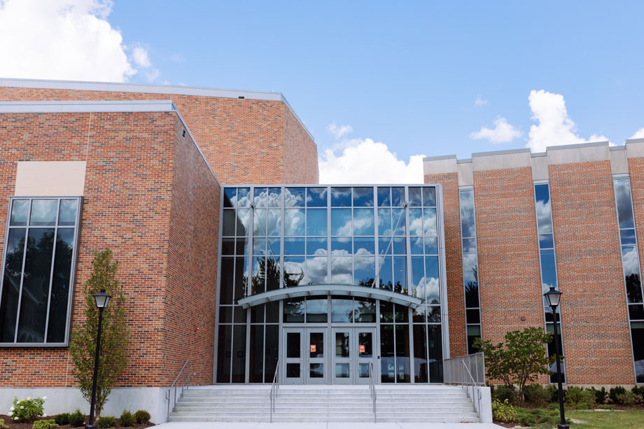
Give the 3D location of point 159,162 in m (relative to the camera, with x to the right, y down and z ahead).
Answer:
(-4.81, -1.55, 17.09)

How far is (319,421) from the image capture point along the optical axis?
15906mm

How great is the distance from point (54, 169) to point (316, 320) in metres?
10.9

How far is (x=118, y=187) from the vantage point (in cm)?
1697

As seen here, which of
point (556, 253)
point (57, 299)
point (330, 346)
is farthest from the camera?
point (556, 253)

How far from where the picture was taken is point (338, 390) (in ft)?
57.6

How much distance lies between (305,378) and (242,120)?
13.2 meters

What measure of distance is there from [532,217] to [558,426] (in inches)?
627

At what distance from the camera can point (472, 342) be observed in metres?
26.8

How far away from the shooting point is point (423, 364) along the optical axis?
21938 mm

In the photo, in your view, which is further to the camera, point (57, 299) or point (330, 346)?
point (330, 346)

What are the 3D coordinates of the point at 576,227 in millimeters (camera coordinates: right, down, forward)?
(11738, 581, 26688)

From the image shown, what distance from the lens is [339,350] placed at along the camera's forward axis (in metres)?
22.2

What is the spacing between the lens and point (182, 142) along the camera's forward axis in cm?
1825

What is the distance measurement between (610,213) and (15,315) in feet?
79.5

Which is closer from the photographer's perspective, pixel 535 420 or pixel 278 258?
pixel 535 420

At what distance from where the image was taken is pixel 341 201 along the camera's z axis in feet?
78.2

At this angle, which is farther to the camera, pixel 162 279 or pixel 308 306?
pixel 308 306

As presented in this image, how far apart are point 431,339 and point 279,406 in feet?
25.5

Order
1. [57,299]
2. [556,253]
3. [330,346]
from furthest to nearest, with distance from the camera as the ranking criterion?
[556,253]
[330,346]
[57,299]

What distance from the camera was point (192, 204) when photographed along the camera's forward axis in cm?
1927

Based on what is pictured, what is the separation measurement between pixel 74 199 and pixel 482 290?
18291 mm

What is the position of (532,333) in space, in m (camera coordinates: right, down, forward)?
(7.85, 4.44, 21.58)
